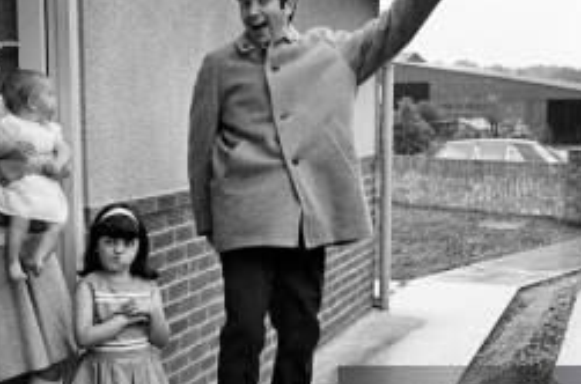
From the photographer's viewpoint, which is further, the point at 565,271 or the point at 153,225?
the point at 565,271

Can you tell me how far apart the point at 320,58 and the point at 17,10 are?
1.38 meters

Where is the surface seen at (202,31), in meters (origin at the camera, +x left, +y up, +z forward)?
(0.47, 0.84, 6.31)

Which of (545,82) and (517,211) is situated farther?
(545,82)

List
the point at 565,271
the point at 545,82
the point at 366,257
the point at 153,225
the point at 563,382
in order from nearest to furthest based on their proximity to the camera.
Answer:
1. the point at 153,225
2. the point at 563,382
3. the point at 366,257
4. the point at 565,271
5. the point at 545,82

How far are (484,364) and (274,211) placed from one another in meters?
4.62

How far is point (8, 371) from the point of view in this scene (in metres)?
4.29

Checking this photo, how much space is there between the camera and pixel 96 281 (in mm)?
4166

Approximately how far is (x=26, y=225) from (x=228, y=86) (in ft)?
2.95

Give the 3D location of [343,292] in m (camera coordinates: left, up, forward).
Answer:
(-0.42, -0.80, 9.37)

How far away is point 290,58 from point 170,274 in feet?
5.95

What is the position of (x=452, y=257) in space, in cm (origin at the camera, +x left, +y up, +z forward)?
(-215, -89, 1599)

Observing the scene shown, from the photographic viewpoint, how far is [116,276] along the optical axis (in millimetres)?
4222

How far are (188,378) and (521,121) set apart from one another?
40874 mm

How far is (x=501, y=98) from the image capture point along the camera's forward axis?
47099mm

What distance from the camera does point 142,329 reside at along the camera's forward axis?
423 cm

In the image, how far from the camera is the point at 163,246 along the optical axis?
5.67 m

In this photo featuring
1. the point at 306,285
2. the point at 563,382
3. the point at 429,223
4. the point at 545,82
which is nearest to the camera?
the point at 306,285

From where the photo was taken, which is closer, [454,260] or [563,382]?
[563,382]

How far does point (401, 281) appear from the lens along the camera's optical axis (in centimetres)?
1295

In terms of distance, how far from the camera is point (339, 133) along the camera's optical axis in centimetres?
433

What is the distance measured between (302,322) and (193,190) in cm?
64

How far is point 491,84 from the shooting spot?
4657 cm
